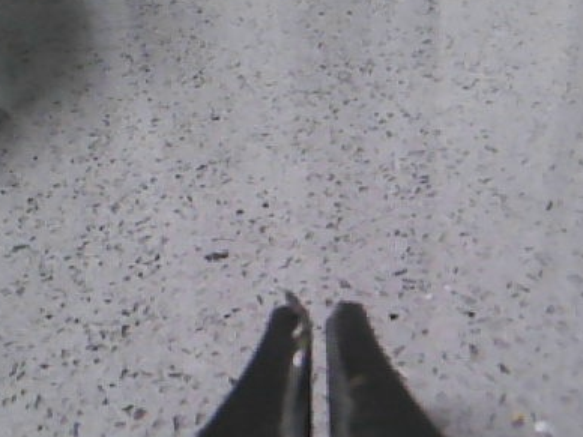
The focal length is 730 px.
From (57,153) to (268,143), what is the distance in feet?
0.22

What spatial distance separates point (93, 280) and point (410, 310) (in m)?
0.08

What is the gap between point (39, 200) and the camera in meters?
0.22

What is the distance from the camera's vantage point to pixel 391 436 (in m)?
0.08

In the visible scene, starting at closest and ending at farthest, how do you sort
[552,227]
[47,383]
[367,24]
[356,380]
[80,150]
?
[356,380], [47,383], [552,227], [80,150], [367,24]

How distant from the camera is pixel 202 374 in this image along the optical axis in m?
0.17

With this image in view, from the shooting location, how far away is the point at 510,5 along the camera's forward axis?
0.933 ft

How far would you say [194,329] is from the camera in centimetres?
17.6

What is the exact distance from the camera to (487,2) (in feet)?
0.95

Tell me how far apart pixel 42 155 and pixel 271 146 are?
2.87 inches

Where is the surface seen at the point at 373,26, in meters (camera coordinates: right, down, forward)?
(0.032, -0.075, 0.283)

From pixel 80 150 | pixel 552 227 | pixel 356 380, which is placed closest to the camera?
pixel 356 380

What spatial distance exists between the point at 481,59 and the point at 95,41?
0.498ft

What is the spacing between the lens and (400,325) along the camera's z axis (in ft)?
0.56

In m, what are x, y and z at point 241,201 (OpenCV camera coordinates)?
(-0.014, -0.005, 0.209)

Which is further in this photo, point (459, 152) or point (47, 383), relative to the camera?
point (459, 152)

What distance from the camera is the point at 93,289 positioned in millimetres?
189

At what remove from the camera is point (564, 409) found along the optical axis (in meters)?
0.15

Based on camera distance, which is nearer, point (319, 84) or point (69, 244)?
point (69, 244)

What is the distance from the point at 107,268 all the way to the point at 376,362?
0.12 m

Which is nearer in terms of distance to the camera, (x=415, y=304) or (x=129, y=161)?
(x=415, y=304)

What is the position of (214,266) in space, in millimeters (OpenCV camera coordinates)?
(-20, 12, 191)

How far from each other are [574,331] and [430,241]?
42 millimetres
